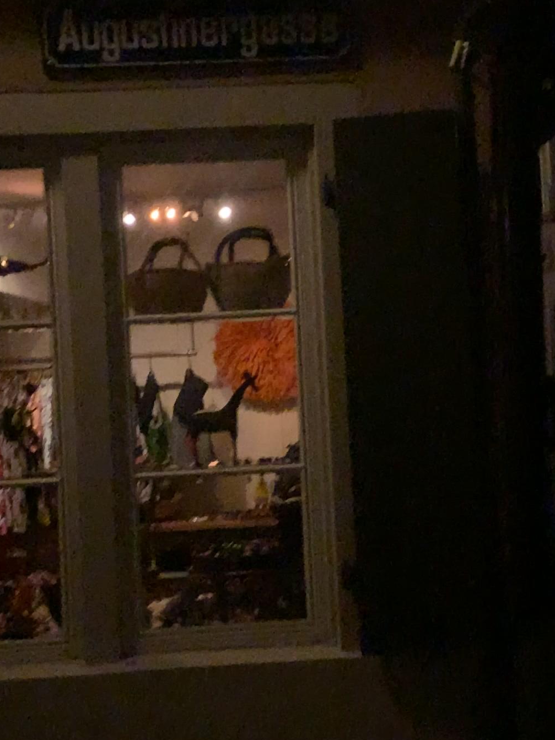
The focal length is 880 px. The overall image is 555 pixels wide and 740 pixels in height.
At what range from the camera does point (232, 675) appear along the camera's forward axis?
2.55 meters

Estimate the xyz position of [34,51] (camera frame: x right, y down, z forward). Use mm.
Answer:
(-702, -921, 2555)

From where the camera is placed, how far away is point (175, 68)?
2.57 meters

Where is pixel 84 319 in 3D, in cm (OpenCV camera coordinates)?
(-56, -15, 257)

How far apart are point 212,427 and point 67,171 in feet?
2.84

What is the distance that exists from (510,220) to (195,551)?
1375 mm

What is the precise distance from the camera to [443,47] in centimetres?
262

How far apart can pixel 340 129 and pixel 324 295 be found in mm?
483

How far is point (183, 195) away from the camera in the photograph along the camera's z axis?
420 centimetres

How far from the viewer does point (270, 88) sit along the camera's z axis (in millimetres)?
2596

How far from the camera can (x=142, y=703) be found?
2.50m

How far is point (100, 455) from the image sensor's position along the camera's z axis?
2.58m

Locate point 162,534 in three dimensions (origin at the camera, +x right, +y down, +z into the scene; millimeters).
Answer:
(-345, 496, 2644)

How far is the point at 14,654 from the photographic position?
2.55m

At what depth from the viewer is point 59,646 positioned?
2558 mm
